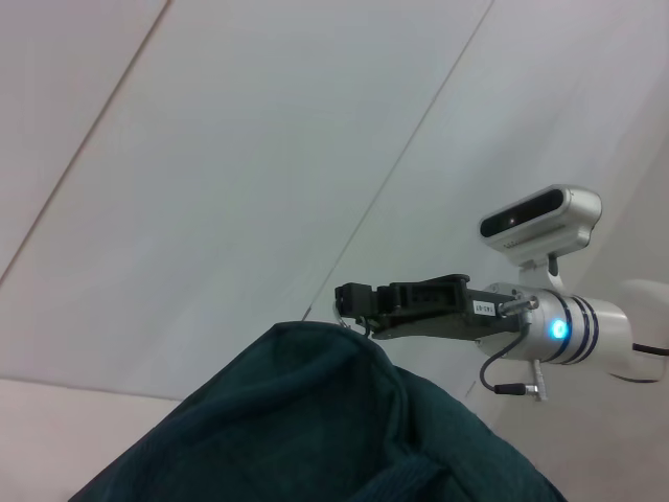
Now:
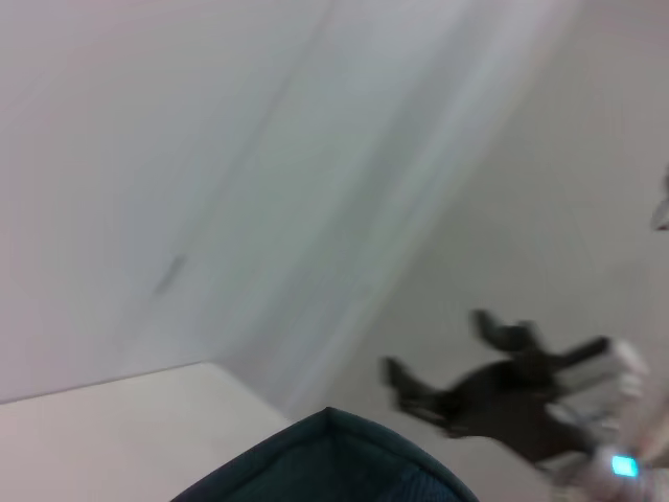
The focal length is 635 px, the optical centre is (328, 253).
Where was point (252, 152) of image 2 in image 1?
[364, 222]
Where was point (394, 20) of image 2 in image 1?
[467, 129]
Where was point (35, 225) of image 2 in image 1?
[226, 254]
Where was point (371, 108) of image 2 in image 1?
[457, 198]
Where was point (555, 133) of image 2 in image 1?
[653, 237]
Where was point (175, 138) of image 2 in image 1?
[311, 204]
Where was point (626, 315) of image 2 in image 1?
out of view
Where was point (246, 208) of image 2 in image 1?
[361, 269]
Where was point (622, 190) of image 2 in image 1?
out of view
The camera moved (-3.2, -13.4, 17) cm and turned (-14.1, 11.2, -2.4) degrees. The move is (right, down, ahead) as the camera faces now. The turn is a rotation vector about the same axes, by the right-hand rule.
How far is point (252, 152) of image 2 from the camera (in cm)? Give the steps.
Same point in image 1: (364, 222)
Lens distortion: small
Corrected for the turn = (364, 222) rotated by (14.1, -11.2, 2.4) degrees = (242, 58)
Disparity in y = 58 - 152 = -94 px
Pixels from centre = 58 - 253 = -195 px
Depth = (focal length × move down - pixels from centre × move ahead) / disparity = (635 × (-13.4) - (-195) × 17) / (-94) = (-8509 - (-3315)) / (-94) = -5194 / (-94) = 55.3 cm
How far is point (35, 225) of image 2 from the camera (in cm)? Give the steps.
Same point in image 1: (226, 254)
Lens distortion: small
Corrected for the turn = (226, 254) rotated by (14.1, -11.2, 2.4) degrees = (90, 82)
Disparity in y = 82 - 225 = -143 px
Pixels from centre = 82 - 253 = -171 px
Depth = (focal length × move down - pixels from centre × move ahead) / disparity = (635 × (-13.4) - (-171) × 17) / (-143) = (-8509 - (-2907)) / (-143) = -5602 / (-143) = 39.2 cm
